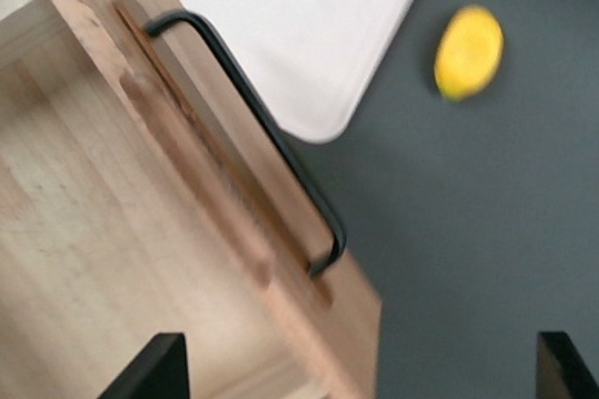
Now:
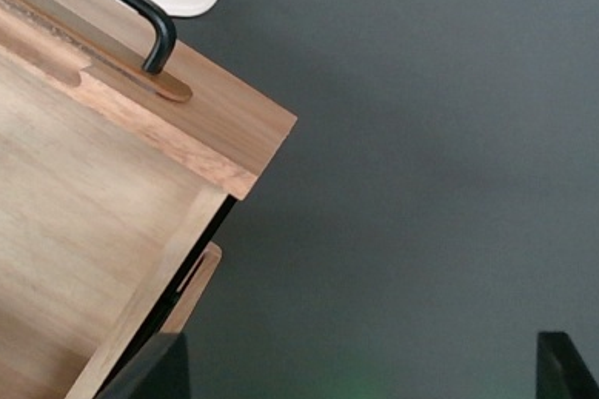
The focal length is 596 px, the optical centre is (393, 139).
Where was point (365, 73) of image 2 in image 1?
[431, 249]
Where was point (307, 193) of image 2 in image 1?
hidden
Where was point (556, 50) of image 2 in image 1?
out of view
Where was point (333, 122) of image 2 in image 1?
[383, 278]
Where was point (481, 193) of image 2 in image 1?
[483, 391]
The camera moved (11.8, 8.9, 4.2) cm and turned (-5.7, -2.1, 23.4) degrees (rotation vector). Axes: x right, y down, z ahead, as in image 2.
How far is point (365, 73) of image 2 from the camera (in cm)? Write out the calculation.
Same point in image 1: (431, 249)
Lens distortion: small
Corrected for the turn = (431, 249) rotated by (5.7, 2.1, -23.4) degrees = (480, 162)
Parallax in x = 480 - 365 = 115 px
Pixels from centre = 480 - 393 = 87 px
Depth = (focal length × move right - pixels from centre × move ahead) / parallax = (596 × 11.8 - 87 × 4.2) / 115 = (7032.8 - 365.4) / 115 = 6667.4 / 115 = 58.0 cm
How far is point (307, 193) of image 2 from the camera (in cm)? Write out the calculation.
Same point in image 1: hidden, so can't triangulate
Estimated depth ≈ 61.5 cm
